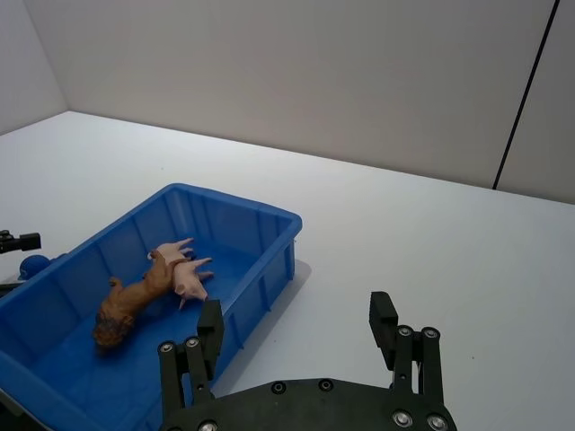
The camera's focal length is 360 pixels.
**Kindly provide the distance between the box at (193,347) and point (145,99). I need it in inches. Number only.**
28.1

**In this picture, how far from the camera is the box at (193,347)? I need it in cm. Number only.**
14.5

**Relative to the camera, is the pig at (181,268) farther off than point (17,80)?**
no

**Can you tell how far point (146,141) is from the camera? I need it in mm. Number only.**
696

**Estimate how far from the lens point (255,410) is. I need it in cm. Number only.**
10.5

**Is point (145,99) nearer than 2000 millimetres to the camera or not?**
yes

